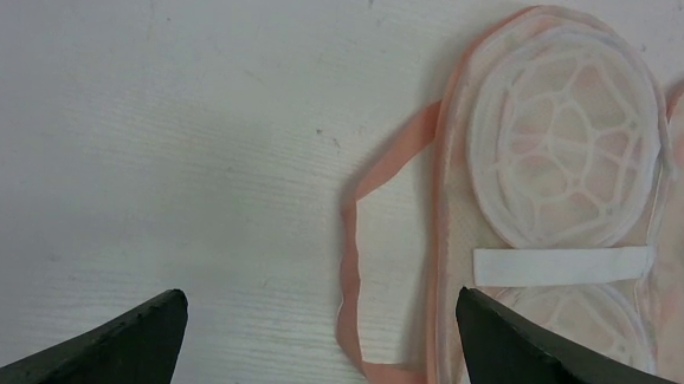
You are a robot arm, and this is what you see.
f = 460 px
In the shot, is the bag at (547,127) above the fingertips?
yes

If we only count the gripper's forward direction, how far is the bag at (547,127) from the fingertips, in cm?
17.4 cm

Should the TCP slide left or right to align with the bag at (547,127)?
right

